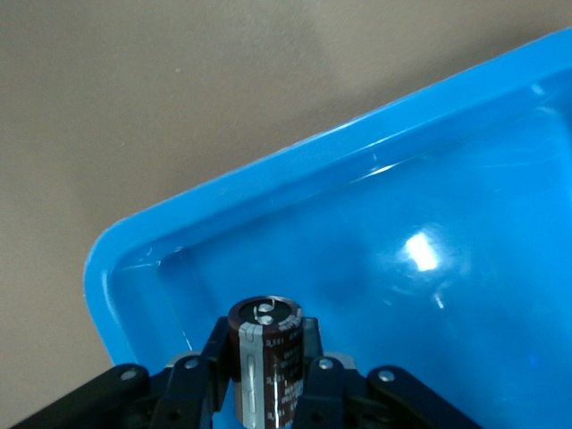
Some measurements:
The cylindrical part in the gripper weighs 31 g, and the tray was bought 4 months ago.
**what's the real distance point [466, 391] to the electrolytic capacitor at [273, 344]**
roughly 4.7 in

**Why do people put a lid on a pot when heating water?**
A lid keeps heat and steam in, so the water boils sooner.

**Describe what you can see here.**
A black two-fingered gripper holds a dark brown cylindrical component over a shiny blue plastic tray on a plain beige-brown surface.

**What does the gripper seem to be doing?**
It seems to be picking up a small part from the tray or placing it there.

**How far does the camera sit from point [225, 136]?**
That's 7.0 in.

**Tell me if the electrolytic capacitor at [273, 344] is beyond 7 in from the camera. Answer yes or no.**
No.

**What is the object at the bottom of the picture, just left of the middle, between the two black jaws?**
It is a dark brown cylindrical capacitor with a pale stripe down its side.

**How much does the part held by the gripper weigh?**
It weighs 31 g.

